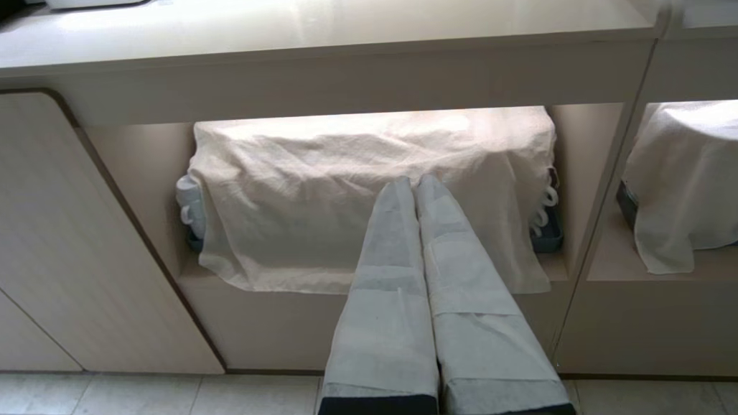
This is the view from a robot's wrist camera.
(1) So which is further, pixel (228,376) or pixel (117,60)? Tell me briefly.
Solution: The farther one is pixel (228,376).
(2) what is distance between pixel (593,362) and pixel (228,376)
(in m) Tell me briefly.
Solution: Around 0.921 m.
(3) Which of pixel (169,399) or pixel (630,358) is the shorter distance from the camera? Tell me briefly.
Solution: It's pixel (630,358).
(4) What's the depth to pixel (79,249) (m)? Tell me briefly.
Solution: I'd say 0.896 m.
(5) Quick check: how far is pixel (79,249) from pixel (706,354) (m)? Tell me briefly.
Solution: 1.349 m
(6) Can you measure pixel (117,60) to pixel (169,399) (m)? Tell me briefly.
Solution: Roughly 0.931 m.
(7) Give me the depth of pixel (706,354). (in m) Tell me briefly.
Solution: Looks like 1.022 m.
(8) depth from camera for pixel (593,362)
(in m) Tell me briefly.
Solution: 1.077 m.
